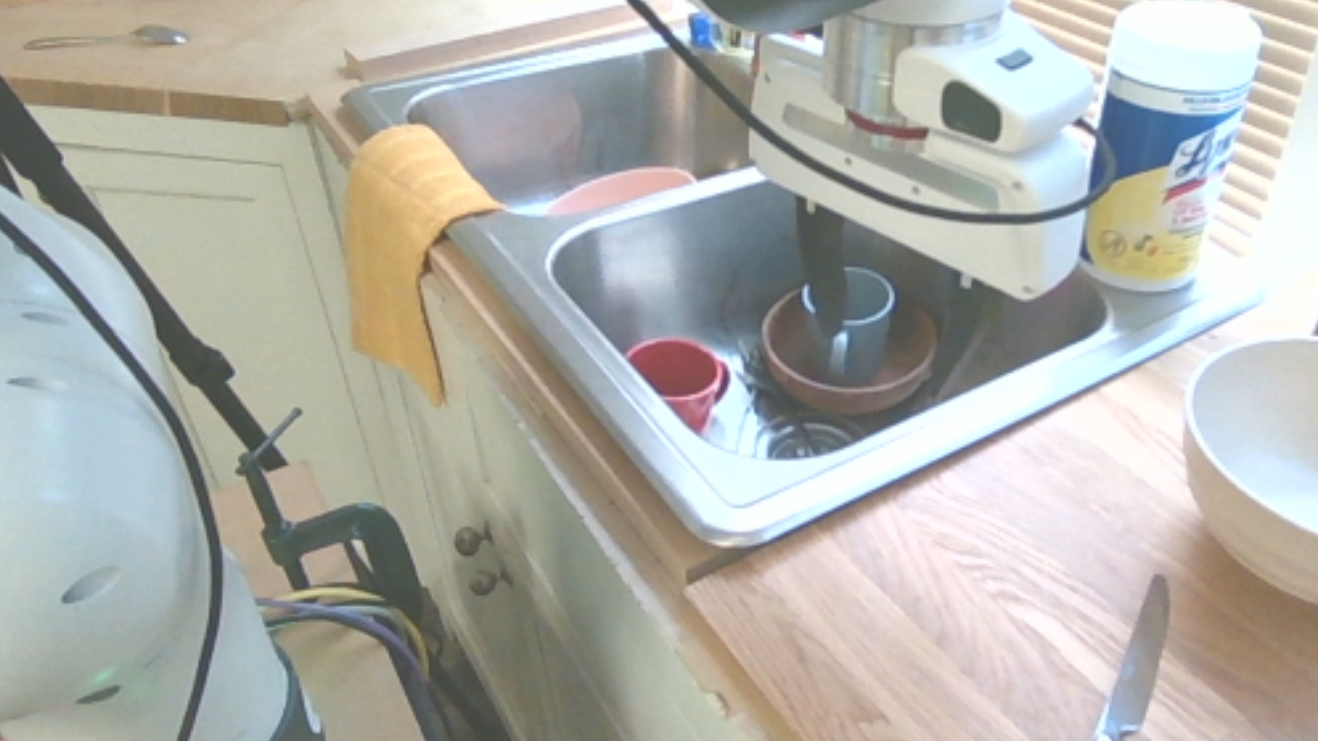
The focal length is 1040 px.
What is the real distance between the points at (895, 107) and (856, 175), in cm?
7.0
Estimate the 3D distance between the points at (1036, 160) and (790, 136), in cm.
15.1
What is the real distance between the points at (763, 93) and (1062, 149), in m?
0.169
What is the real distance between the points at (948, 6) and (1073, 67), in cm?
6.4
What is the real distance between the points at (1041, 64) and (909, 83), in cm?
5.7
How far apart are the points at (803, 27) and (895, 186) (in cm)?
9.6
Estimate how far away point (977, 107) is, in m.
0.440
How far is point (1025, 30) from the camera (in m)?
0.466
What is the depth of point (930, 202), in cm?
50.0
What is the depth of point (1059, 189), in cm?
44.6
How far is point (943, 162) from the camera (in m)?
0.487
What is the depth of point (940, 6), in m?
0.435
